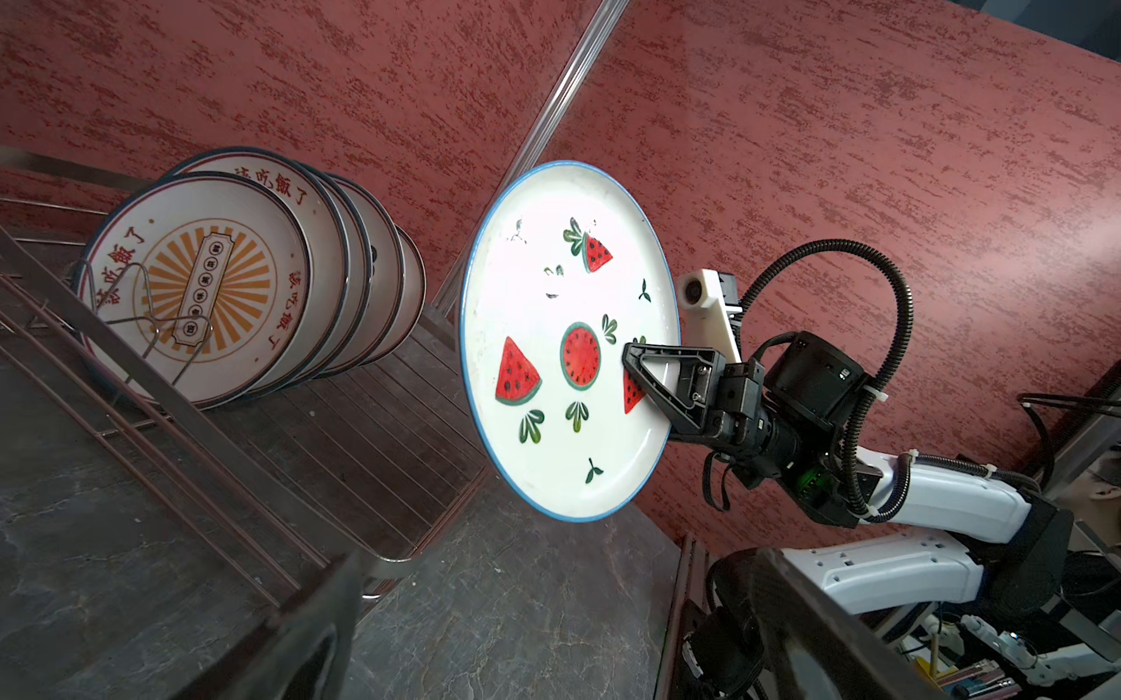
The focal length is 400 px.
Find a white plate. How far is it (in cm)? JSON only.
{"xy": [574, 450], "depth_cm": 24.6}
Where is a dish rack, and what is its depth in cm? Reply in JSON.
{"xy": [321, 470], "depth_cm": 36.6}
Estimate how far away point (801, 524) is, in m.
0.696
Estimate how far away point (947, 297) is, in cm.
62.6
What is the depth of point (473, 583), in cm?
36.9
